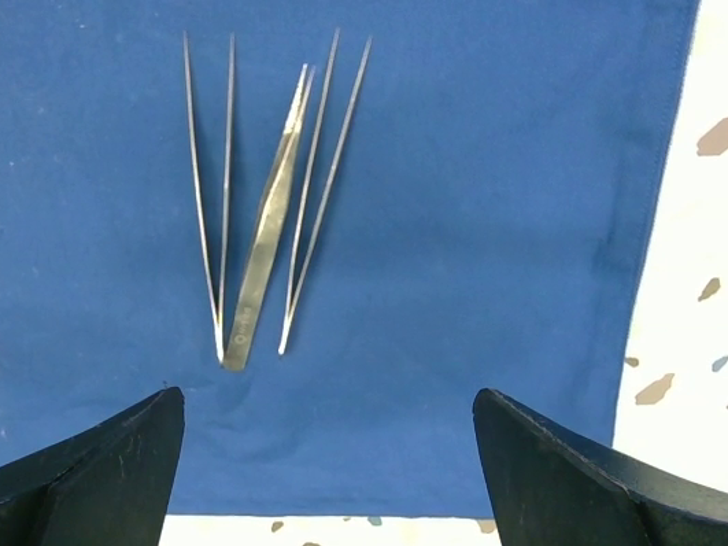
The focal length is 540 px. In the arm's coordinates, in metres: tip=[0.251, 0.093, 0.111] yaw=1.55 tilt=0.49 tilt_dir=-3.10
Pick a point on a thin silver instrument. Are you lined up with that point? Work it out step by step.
Thin silver instrument: pixel (277, 191)
Where the gripper would land: (337, 298)
Error right in the picture ≈ -0.024 m
Error up in the picture ≈ 0.046 m
Picture right, in the arm's axes = (cos(yaw), sin(yaw)) = (cos(1.55), sin(1.55)) = (0.021, 1.000)
Picture up, in the arm's axes = (-sin(yaw), cos(yaw)) = (-1.000, 0.021)
Move = error right × picture right + error up × picture up = -0.024 × (0.021, 1.000) + 0.046 × (-1.000, 0.021) = (-0.047, -0.023) m
New position = tip + move = (0.251, 0.093) + (-0.047, -0.023) = (0.204, 0.070) m
Distance to move = √((-0.047)² + (-0.023)²) = 0.052 m
Lined up (within 0.02 m)? 0.052 ≥ 0.02, so no
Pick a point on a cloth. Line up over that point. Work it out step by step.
Cloth: pixel (479, 257)
Where the gripper would land: (337, 298)
Error right in the picture ≈ 0.060 m
Error up in the picture ≈ 0.018 m
Picture right, in the arm's axes = (cos(yaw), sin(yaw)) = (cos(1.55), sin(1.55)) = (0.021, 1.000)
Picture up, in the arm's axes = (-sin(yaw), cos(yaw)) = (-1.000, 0.021)
Move = error right × picture right + error up × picture up = 0.060 × (0.021, 1.000) + 0.018 × (-1.000, 0.021) = (-0.017, 0.060) m
New position = tip + move = (0.251, 0.093) + (-0.017, 0.060) = (0.234, 0.153) m
Distance to move = √((-0.017)² + 0.060²) = 0.062 m
Already lined up (within 0.02 m)? 0.062 ≥ 0.02, so no
